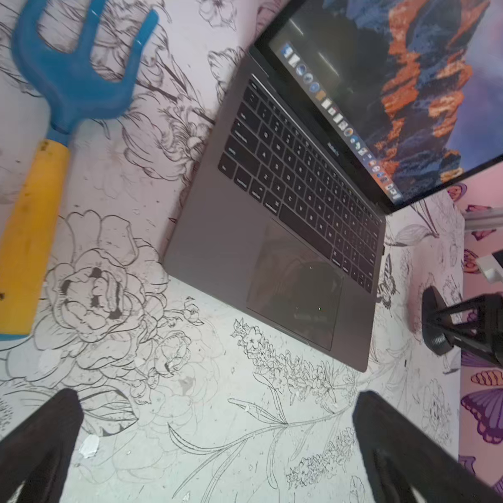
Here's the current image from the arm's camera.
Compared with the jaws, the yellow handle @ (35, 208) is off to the left.
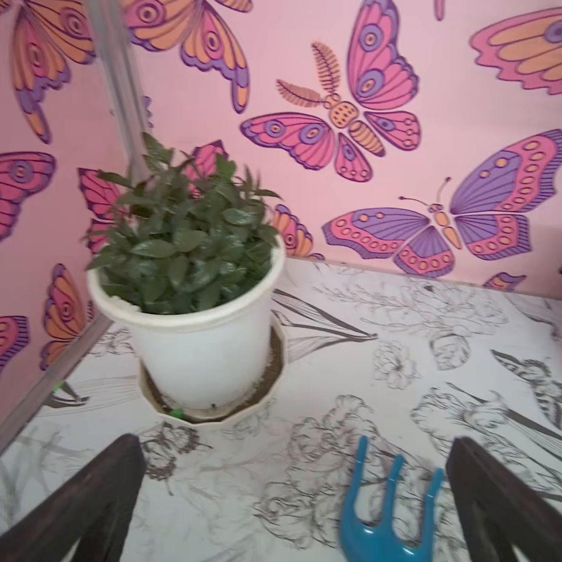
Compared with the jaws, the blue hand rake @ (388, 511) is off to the right.
